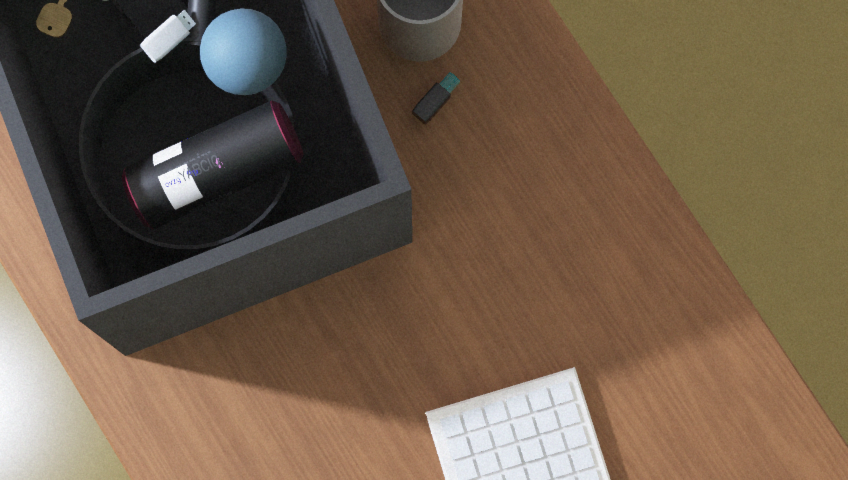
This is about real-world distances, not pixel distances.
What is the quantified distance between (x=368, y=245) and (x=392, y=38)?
18.5 cm

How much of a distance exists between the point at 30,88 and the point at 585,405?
52.6cm

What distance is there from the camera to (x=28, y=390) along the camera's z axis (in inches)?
92.80

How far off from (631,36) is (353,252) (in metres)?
1.02

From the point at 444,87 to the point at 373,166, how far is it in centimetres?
14.3

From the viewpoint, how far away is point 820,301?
2380mm

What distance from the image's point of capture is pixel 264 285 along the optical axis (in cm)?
150.3

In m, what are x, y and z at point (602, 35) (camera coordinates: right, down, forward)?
(0.234, -0.268, 2.443)

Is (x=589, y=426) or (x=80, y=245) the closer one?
(x=80, y=245)

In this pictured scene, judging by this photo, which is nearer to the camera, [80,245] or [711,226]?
[80,245]

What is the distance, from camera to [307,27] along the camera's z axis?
1.61m

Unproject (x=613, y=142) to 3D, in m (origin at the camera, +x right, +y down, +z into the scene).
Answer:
(0.163, -0.084, 1.598)

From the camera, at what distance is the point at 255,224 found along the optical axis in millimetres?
1456

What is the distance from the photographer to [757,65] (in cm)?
243.6

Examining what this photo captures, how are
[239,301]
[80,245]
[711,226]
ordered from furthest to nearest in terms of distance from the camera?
[711,226]
[239,301]
[80,245]

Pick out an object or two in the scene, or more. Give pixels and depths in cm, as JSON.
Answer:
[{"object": "ball", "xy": [243, 51], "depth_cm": 140.9}, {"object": "can", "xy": [212, 165], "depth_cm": 141.9}]

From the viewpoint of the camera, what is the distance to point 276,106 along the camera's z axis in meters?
1.43

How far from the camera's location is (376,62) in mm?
1610
